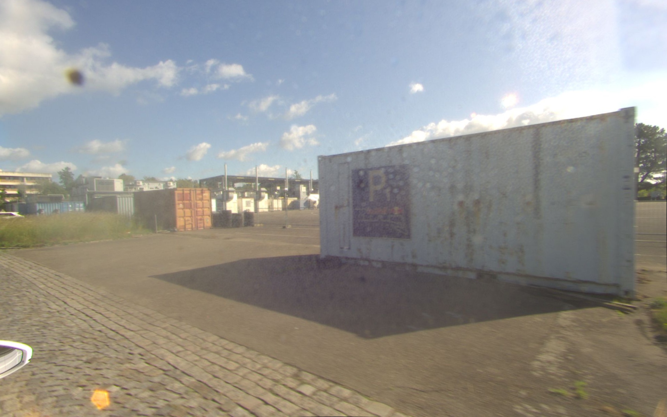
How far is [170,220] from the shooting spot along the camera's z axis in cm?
2124

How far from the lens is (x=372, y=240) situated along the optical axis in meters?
7.65

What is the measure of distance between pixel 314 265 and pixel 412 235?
98.0 inches

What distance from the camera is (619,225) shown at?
16.1 ft

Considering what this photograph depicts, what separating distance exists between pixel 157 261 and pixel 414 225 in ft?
23.3

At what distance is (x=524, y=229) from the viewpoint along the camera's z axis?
5697mm

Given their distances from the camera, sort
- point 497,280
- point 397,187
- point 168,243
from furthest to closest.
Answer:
point 168,243 → point 397,187 → point 497,280

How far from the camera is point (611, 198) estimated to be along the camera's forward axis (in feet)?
16.2

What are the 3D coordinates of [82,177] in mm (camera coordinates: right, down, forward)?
(-37787, -5405, 51211)

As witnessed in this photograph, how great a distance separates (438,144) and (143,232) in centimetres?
1812

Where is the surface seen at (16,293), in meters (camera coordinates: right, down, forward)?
(-5.85, 1.40, 6.29)

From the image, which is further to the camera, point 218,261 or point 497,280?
point 218,261

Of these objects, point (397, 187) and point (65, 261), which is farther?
point (65, 261)

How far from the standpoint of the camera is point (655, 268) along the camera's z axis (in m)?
6.85

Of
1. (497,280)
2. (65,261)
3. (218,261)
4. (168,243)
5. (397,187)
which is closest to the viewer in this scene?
(497,280)

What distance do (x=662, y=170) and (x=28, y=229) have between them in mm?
100022

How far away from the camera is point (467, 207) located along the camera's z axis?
20.4 ft

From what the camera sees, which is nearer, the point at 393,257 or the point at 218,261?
the point at 393,257

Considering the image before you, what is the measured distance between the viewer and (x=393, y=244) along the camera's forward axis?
23.9 ft

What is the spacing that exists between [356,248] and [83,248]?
36.9ft

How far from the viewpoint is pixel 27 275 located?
8.02 metres

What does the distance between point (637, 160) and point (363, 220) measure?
15.4 feet

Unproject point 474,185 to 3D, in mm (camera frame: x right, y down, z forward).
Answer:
(2554, -511, 6185)
